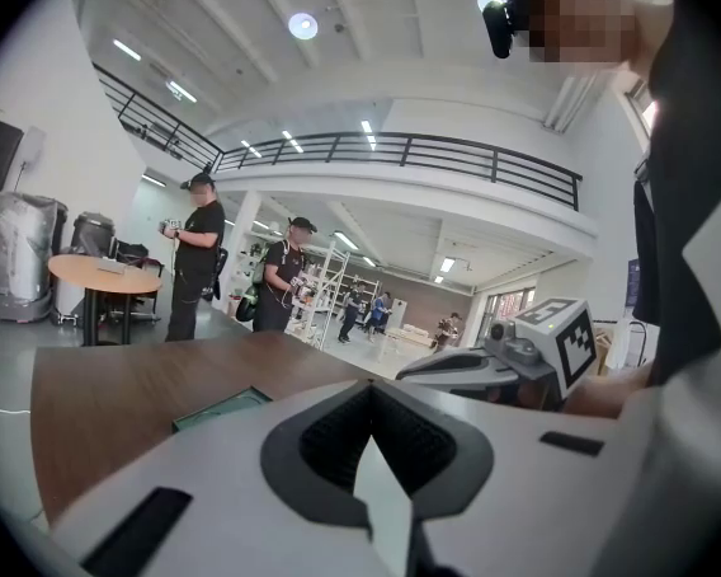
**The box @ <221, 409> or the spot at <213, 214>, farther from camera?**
The spot at <213, 214>

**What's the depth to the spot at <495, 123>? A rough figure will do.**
203 cm

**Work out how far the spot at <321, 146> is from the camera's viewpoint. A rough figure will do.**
300 cm

